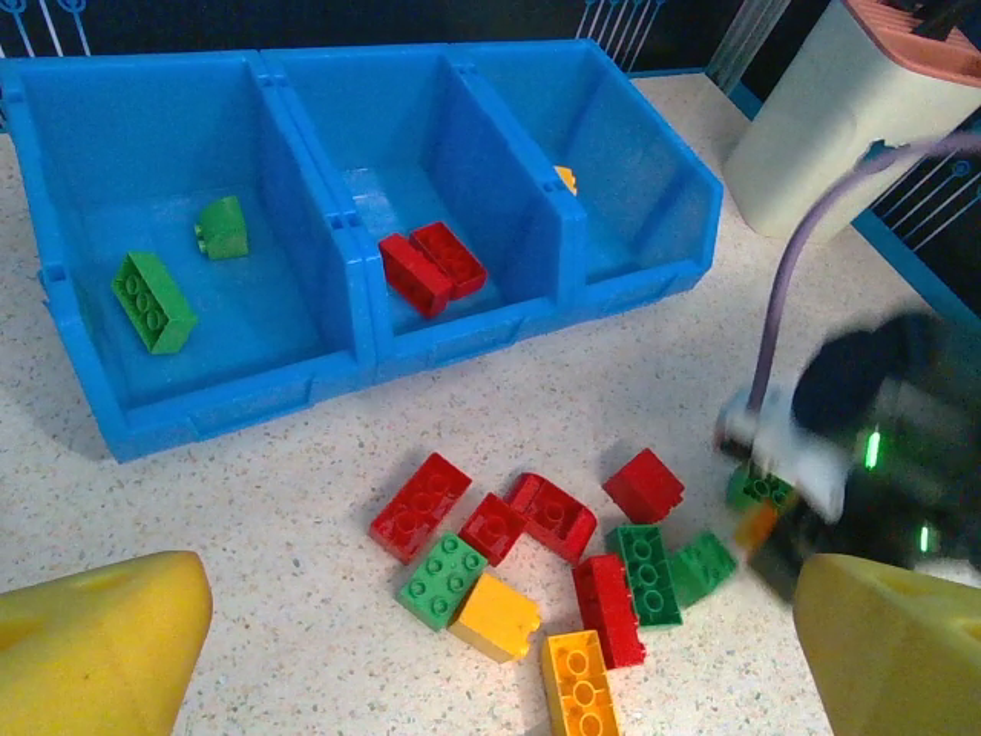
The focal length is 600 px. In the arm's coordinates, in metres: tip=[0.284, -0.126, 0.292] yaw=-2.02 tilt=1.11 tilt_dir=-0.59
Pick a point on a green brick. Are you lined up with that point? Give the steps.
Green brick: at (451, 568)
Going straight down, the gripper lands at: (354, 724)
Gap right in the image ≈ 0.045 m
Gap up in the image ≈ 0.082 m
Image right, in the arm's axes = (cos(yaw), sin(yaw)) = (cos(-2.02), sin(-2.02)) = (-0.434, -0.901)
Image up, in the arm's axes = (-sin(yaw), cos(yaw)) = (0.901, -0.434)
Move = gap right × image right + gap up × image up = 0.045 × (-0.434, -0.901) + 0.082 × (0.901, -0.434) = (0.054, -0.076) m
Goal = tip + move = (0.284, -0.126) + (0.054, -0.076) = (0.338, -0.202) m
Length of the move = √(0.054² + (-0.076)²) = 0.093 m
Lined up (within 0.02 m)? 0.093 ≥ 0.02, so no
